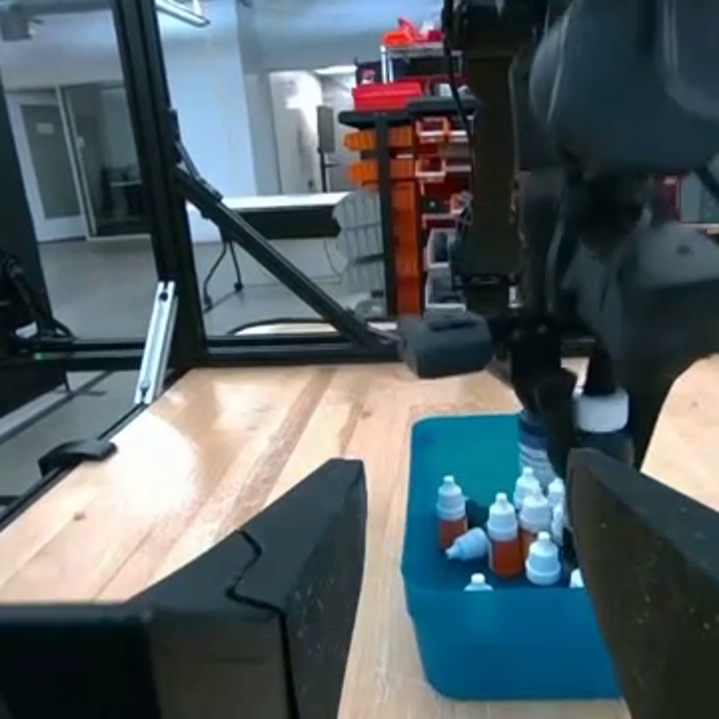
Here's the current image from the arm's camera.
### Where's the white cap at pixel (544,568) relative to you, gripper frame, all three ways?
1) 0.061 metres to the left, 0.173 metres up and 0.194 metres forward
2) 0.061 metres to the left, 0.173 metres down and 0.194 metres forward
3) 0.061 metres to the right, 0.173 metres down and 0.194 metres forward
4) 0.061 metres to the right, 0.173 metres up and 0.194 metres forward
3

